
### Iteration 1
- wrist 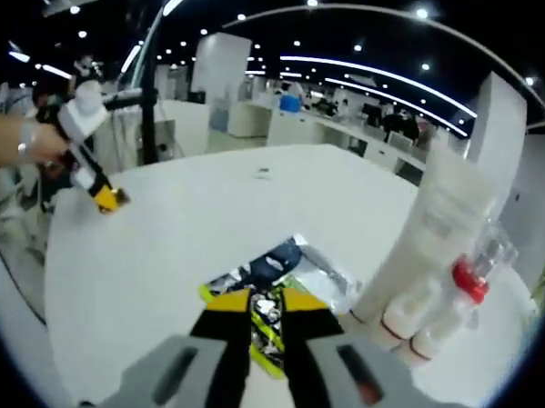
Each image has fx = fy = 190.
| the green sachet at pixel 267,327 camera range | 15 centimeters. |
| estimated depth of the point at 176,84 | 362 centimeters. |
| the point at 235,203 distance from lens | 32 centimeters. |
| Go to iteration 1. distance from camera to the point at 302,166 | 55 centimeters. |
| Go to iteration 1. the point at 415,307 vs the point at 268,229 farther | The point at 268,229. |

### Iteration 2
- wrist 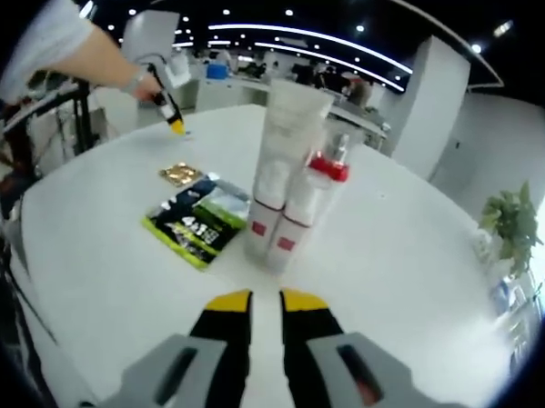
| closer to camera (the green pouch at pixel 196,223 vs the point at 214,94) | The green pouch at pixel 196,223. |
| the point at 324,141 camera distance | 16 centimeters. |
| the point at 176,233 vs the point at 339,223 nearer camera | The point at 176,233. |
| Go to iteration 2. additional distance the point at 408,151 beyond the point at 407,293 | 180 centimeters. |

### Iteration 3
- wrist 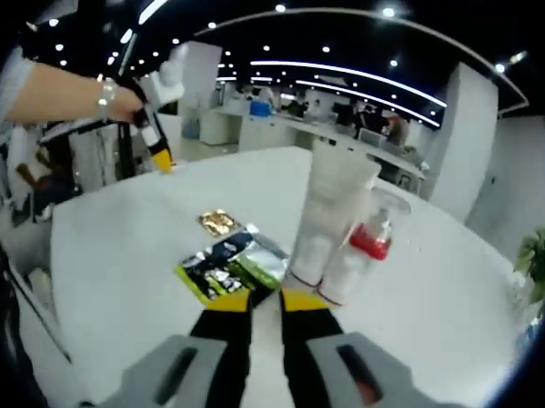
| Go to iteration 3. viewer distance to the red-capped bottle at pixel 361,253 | 14 centimeters. |
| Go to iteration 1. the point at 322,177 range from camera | 51 centimeters. |
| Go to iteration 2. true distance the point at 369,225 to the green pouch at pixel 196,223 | 30 centimeters. |
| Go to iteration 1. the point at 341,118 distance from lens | 399 centimeters. |
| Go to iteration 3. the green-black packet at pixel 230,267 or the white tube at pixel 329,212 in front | The white tube. |
